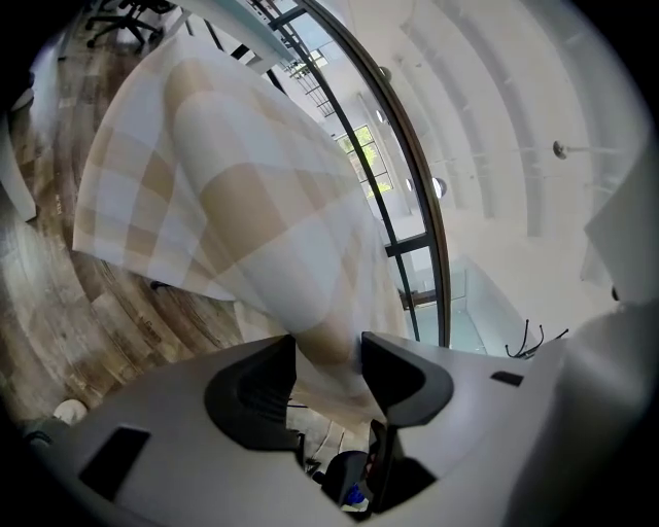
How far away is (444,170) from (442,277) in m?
4.981

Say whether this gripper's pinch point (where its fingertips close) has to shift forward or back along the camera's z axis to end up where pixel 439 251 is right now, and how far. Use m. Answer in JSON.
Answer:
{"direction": "forward", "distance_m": 0.523}

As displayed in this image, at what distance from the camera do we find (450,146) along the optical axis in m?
2.892

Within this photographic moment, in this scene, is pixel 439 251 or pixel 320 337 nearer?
pixel 320 337

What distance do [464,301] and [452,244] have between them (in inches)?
58.89

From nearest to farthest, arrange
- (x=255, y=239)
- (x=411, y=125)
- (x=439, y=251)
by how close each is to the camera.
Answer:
(x=255, y=239)
(x=411, y=125)
(x=439, y=251)

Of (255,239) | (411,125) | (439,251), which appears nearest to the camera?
(255,239)

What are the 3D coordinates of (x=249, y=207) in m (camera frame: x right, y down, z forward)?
(-0.033, -0.023, 0.061)

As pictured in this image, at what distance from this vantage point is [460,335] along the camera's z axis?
2754 mm

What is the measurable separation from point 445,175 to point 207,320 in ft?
19.287

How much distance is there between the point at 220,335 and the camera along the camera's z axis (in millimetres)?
610

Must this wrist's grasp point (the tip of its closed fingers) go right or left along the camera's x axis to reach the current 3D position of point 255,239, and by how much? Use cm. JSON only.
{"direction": "left", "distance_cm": 3.9}

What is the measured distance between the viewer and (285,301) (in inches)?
2.84

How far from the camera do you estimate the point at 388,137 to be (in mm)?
4451

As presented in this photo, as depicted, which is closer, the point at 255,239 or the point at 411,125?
the point at 255,239

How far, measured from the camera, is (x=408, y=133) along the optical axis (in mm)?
449

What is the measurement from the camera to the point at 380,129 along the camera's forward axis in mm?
4405

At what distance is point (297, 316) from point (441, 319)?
111.0 cm

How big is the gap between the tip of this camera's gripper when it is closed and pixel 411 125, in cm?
72.2

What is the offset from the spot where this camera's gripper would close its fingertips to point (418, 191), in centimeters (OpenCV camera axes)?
(36.7, -33.9, 44.8)

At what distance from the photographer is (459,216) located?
352.3cm

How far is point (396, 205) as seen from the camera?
5.402m

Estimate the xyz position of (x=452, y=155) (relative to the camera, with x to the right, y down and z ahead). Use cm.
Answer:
(332.9, -280.8, 300.8)

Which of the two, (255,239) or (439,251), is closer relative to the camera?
(255,239)

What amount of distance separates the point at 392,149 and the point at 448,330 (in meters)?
6.072

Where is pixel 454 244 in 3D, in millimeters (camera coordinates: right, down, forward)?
(2919, -388, 2992)

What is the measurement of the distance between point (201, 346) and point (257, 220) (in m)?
0.779
